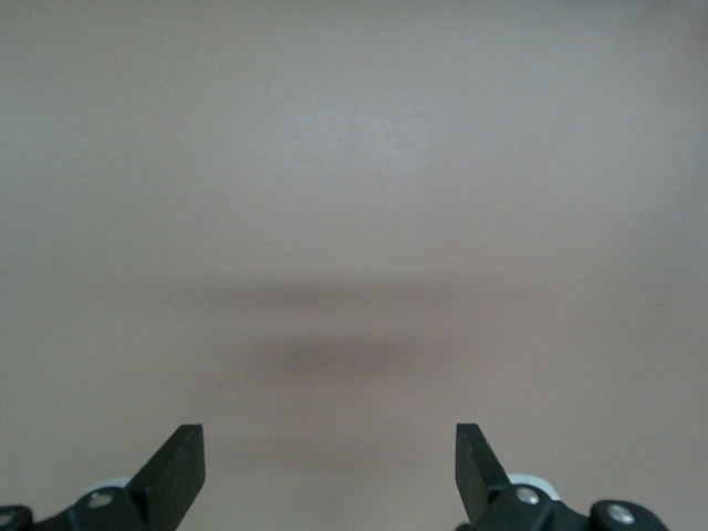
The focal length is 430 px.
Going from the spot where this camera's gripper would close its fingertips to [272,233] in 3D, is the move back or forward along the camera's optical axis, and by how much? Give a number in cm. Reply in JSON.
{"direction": "forward", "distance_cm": 36.8}

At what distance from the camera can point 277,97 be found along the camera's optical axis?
1.672ft

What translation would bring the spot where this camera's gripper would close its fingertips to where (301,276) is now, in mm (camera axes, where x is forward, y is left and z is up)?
(377, 60, 55)

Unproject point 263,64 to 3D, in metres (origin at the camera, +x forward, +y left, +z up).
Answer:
(0.504, 0.111, 0.243)

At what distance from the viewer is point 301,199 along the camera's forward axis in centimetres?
52.8

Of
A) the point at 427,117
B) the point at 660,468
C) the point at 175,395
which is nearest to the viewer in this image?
the point at 427,117

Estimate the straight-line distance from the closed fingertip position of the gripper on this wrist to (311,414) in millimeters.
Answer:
427

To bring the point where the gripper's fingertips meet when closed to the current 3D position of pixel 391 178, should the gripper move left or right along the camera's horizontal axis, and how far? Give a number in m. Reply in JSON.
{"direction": "right", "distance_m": 0.052}

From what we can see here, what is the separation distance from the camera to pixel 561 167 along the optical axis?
0.532 metres

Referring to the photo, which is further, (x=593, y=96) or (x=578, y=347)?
(x=578, y=347)

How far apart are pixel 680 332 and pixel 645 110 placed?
0.295 meters

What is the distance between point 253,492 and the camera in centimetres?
58.1

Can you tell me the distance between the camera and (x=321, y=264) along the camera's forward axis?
1.772 ft

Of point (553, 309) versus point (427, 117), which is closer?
point (427, 117)

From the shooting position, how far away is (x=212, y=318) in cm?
54.5

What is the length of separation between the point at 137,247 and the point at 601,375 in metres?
0.627

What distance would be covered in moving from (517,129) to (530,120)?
2.0 cm

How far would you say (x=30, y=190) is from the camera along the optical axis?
1.690ft

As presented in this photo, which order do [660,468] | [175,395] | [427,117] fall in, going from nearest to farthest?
[427,117]
[175,395]
[660,468]

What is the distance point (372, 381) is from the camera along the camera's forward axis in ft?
1.851

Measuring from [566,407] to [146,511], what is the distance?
59.0 centimetres

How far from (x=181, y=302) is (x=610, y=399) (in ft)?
1.915

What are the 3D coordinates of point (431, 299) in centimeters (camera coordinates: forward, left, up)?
(55.1, -9.6, -3.7)

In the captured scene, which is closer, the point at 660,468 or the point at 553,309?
the point at 553,309

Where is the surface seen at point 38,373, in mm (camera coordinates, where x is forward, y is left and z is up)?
(548, 412, -133)

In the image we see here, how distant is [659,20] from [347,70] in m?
0.380

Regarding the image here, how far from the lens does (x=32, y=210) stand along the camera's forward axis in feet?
1.701
